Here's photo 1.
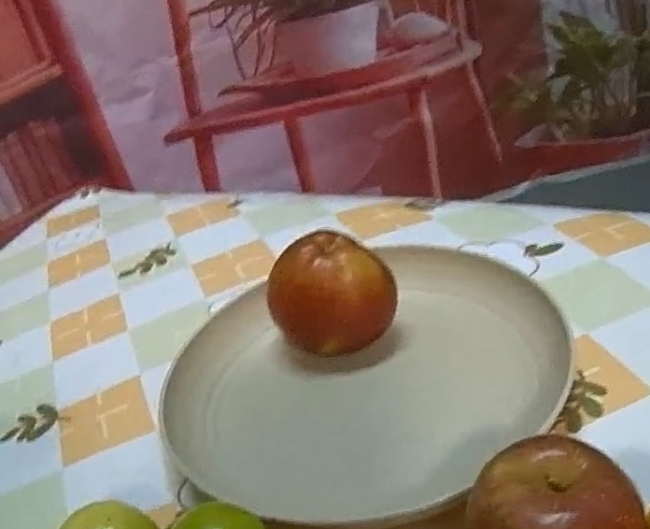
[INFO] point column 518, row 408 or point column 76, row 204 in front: Point column 518, row 408.
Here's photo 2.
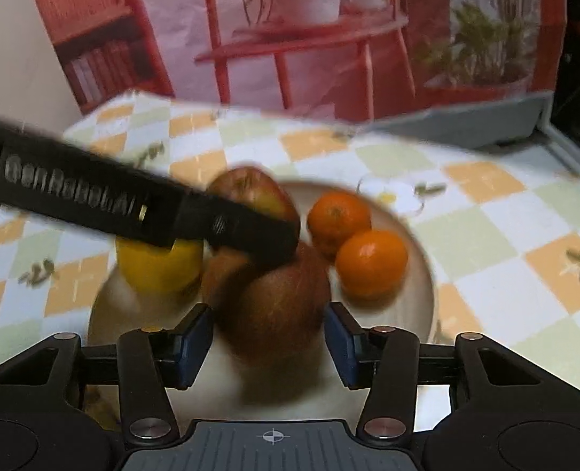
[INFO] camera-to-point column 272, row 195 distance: 230 mm.
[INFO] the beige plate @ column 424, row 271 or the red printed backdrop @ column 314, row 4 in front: The beige plate.
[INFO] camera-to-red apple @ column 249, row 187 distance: 231 mm.
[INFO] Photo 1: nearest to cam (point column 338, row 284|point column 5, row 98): Point column 338, row 284.
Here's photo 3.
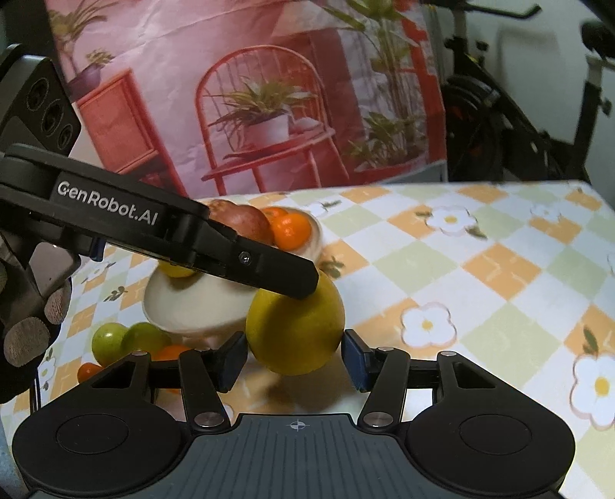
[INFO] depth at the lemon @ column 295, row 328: 129 mm.
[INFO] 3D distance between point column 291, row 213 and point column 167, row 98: 706 mm.
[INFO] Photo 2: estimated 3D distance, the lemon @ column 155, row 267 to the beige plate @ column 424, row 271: 152 mm.
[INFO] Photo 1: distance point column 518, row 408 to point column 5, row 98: 775 mm.
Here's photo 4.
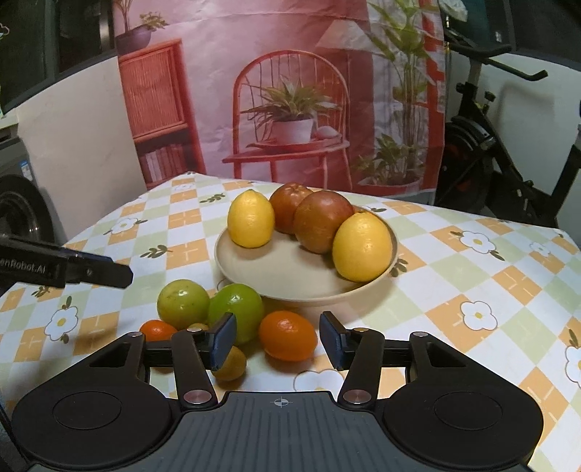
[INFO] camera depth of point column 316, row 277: 271 mm.
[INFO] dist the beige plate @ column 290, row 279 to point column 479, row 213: 1272 mm.
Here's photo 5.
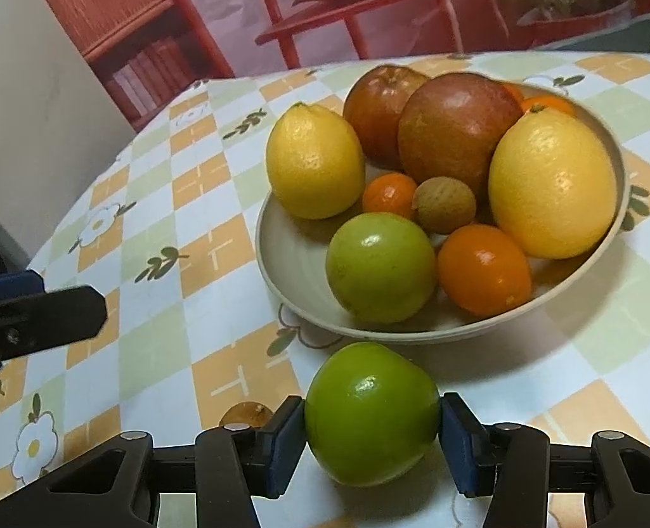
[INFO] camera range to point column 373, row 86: 257 mm.
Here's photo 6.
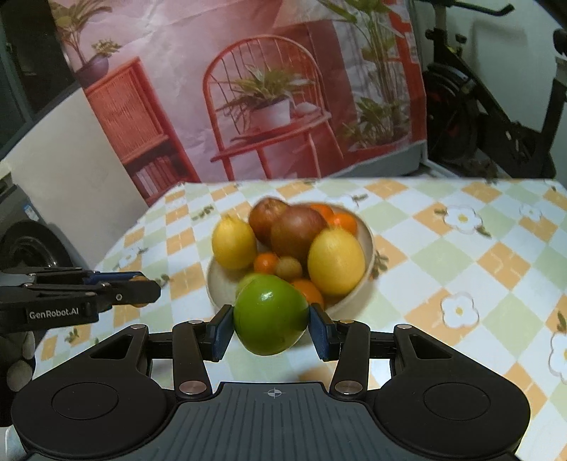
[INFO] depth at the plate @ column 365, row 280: 238 mm.
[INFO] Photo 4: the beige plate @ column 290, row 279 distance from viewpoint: 274 mm.
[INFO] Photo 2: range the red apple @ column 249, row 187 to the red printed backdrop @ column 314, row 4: 658 mm.
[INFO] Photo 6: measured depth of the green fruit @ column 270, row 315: 123 mm.
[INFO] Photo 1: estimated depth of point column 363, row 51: 952 mm.
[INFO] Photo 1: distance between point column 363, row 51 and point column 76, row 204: 466 mm.
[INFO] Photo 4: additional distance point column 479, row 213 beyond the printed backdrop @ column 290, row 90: 270 mm.
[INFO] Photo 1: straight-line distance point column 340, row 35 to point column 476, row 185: 334 mm.
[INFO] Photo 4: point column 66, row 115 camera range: 809 mm.
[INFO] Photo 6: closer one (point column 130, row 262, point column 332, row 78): Point column 130, row 262.
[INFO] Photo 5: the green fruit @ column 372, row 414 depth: 120 mm.
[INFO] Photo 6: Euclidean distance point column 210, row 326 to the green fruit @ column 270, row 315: 31 mm.
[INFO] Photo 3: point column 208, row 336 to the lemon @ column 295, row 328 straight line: 107 mm.
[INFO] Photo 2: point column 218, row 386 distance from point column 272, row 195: 112 mm.
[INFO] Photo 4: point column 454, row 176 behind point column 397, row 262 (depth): 794 mm.
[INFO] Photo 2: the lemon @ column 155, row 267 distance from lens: 221 mm.
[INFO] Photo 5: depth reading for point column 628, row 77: 277 mm.
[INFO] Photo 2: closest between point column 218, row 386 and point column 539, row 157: Point column 218, row 386.
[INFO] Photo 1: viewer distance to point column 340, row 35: 932 mm.
